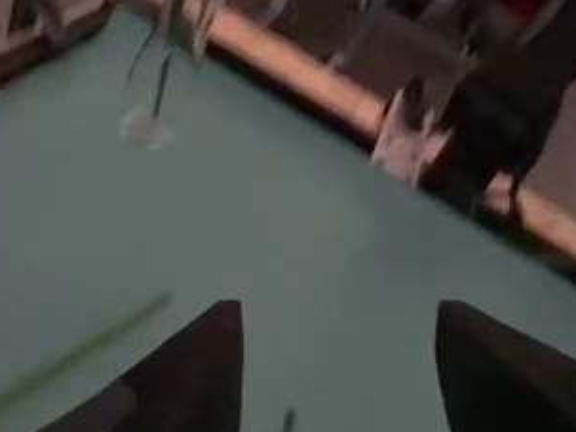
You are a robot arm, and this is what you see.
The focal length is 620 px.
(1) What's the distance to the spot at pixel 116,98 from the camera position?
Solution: approximately 51.7 centimeters
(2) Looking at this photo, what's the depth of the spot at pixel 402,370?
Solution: approximately 43.6 centimeters
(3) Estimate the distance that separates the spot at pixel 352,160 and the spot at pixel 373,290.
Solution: approximately 15.8 centimeters
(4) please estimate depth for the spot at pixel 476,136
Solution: approximately 55.1 centimeters
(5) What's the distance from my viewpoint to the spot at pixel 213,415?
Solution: approximately 8.1 centimeters
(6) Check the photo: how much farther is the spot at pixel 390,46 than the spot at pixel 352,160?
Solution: approximately 262.1 centimeters
